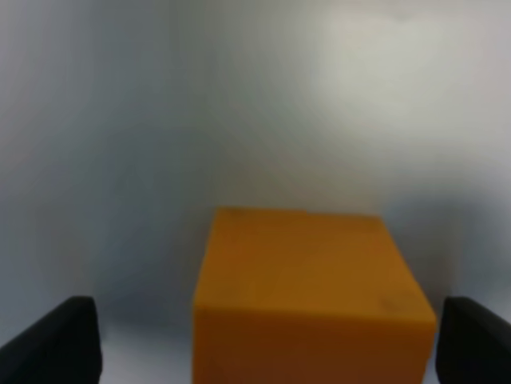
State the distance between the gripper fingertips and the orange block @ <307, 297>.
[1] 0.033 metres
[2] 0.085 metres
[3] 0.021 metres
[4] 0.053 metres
[1] 0.033 metres
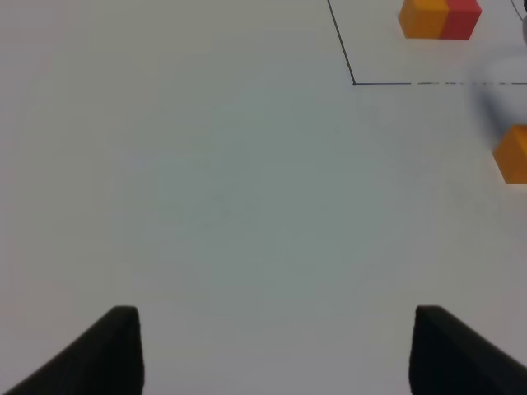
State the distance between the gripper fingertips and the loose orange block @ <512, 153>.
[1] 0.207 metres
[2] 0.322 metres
[2] 0.322 metres
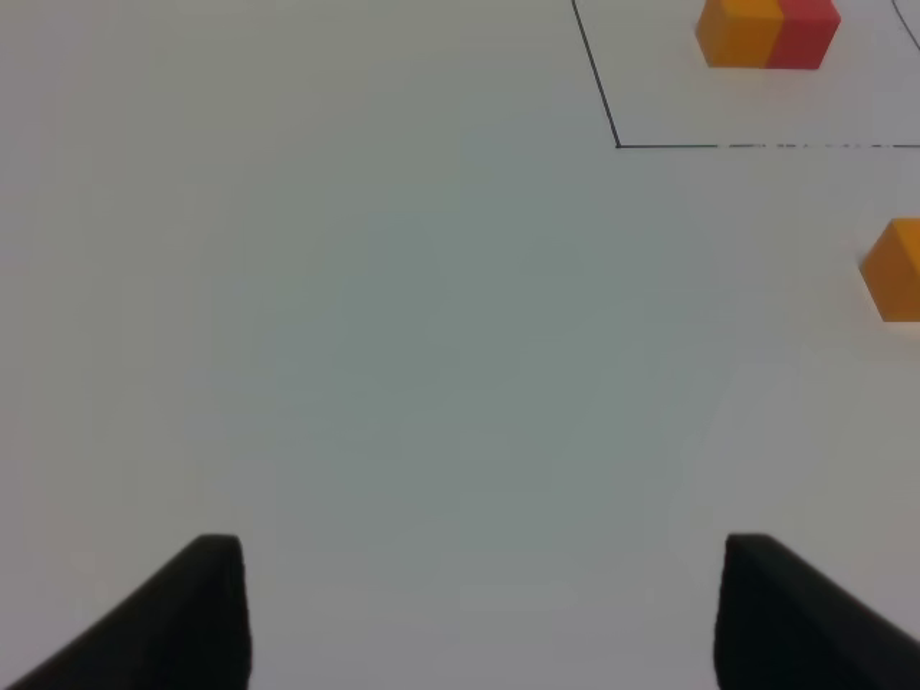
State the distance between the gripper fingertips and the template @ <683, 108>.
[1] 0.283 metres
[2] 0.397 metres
[2] 0.397 metres
